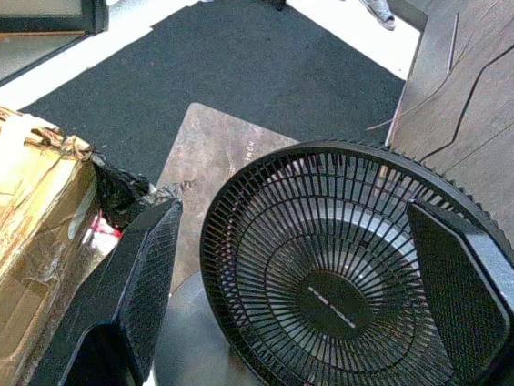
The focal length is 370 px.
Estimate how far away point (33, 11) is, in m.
0.911
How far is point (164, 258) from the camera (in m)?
0.095
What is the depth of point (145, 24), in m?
1.105
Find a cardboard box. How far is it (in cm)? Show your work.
Position in the image: (31, 201)
Edge pixels: (31, 117), (31, 350)
Size in pixels = 350 - 117 = 233 px
Physical size ~ 22.1 cm
Distance = focal length * physical size / size in pixels = 370 * 22.1 / 233 = 35.1 cm
